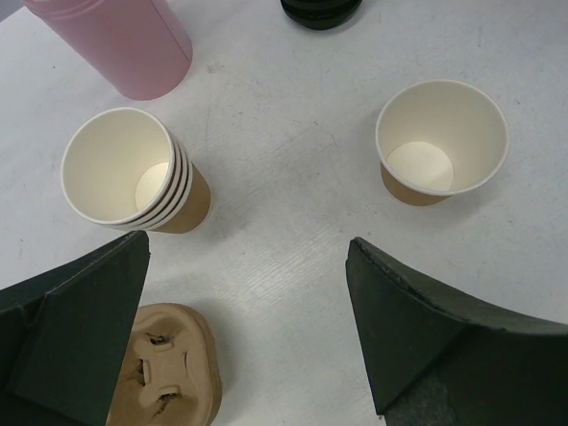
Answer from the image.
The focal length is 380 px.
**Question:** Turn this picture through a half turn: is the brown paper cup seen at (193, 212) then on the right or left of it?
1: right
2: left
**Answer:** 1

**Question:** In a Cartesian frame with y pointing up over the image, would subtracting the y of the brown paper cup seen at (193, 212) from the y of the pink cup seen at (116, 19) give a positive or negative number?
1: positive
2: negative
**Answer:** 1

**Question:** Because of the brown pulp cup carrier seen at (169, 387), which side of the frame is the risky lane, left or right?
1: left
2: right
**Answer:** 1

